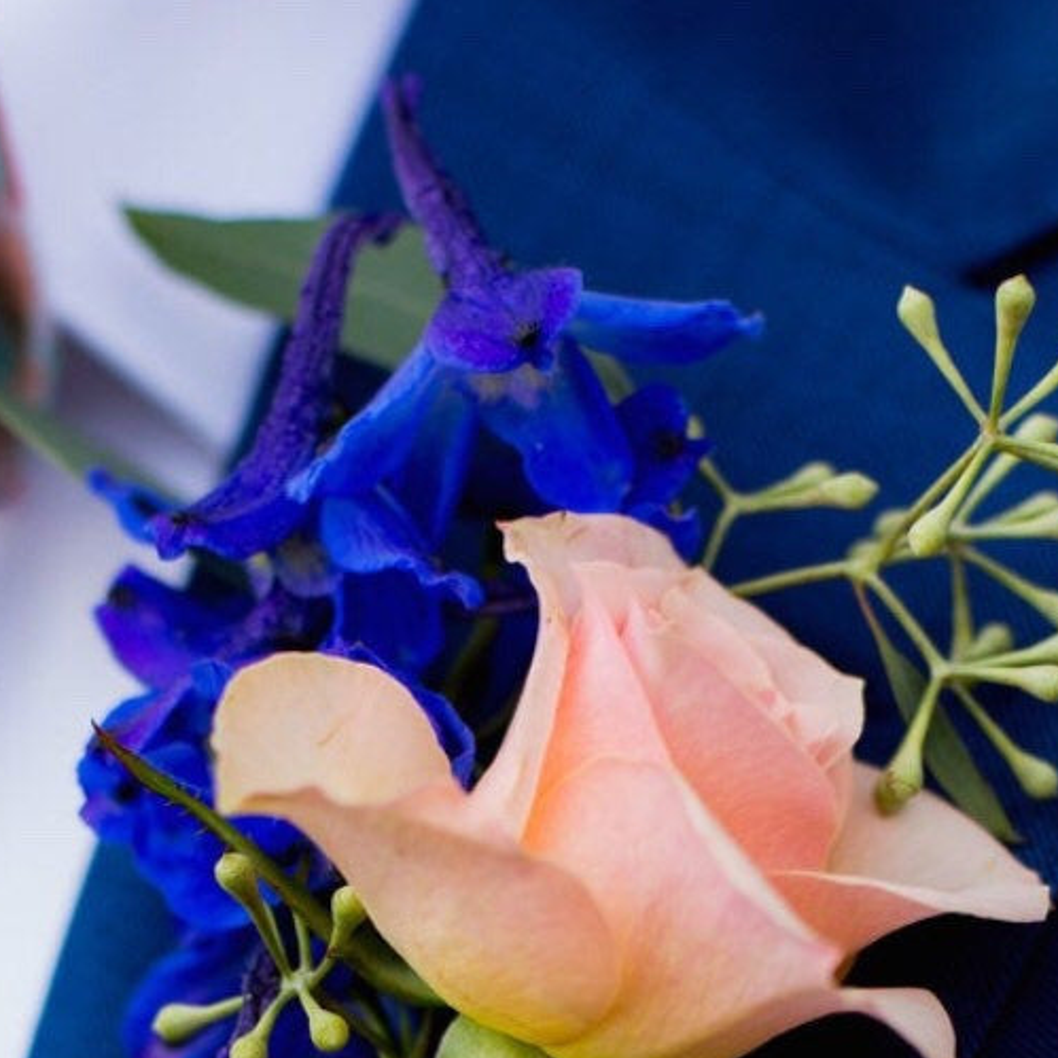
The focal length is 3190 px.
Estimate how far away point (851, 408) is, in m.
0.292
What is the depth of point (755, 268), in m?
0.302
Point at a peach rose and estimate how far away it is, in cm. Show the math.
Location: (622, 819)
Edge pixels: (221, 717), (1037, 919)
Size in the image = √((1037 - 221)² + (919 - 717)²) = 841 px
Real size ≈ 6.0 cm
Depth = focal length · real size / size in the image = 3190 · 6.0 / 841 = 22.8 cm
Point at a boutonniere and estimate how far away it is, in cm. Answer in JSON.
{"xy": [545, 832], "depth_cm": 22.8}
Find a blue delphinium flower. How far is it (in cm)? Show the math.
Location: (365, 554)
Edge pixels: (124, 1027), (543, 276)
Size in the image = √((543 - 124)² + (1027 - 276)²) = 860 px
Real size ≈ 6.6 cm
Depth = focal length · real size / size in the image = 3190 · 6.6 / 860 = 24.5 cm
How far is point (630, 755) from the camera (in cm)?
22.5
